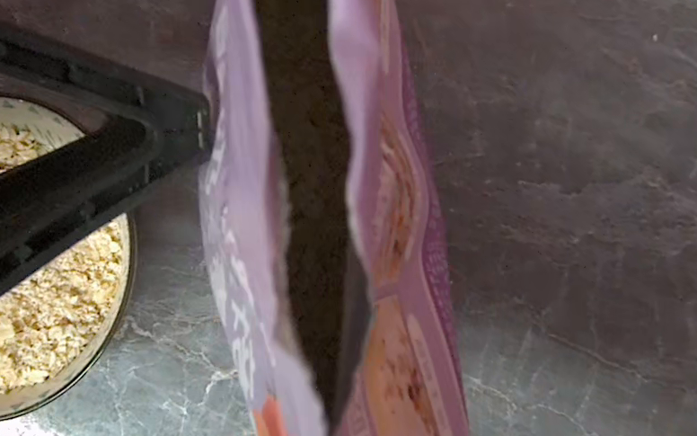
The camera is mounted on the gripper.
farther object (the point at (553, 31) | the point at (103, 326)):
the point at (553, 31)
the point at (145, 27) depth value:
29.7 cm
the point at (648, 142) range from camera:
30.2 cm
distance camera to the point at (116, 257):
25.8 cm
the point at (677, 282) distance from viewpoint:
29.5 cm
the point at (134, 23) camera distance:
29.7 cm
